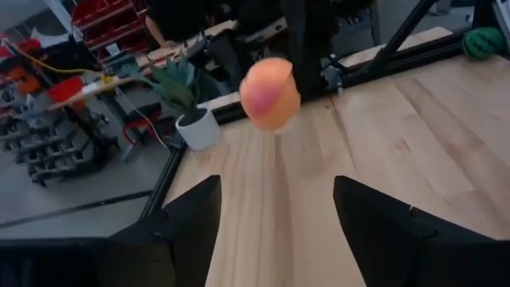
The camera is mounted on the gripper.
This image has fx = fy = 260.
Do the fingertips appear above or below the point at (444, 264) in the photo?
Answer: above
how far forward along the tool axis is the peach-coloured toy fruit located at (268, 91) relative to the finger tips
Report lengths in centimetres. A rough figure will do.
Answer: 9 cm
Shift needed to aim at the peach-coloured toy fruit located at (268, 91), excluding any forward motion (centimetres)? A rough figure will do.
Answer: left 0 cm / up 3 cm
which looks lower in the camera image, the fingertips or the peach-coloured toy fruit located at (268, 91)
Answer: the fingertips
